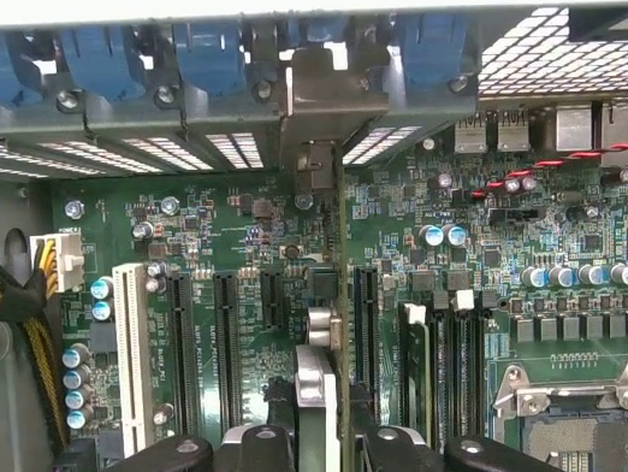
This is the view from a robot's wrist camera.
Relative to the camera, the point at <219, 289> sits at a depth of 20 centimetres.
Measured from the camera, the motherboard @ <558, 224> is 22 centimetres away.
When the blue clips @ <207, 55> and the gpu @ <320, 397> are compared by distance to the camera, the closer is the blue clips.
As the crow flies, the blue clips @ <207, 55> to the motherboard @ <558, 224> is 19 centimetres.
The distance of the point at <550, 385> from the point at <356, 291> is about 10 centimetres.
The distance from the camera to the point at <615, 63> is 14 centimetres.
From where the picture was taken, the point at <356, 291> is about 21 centimetres away.
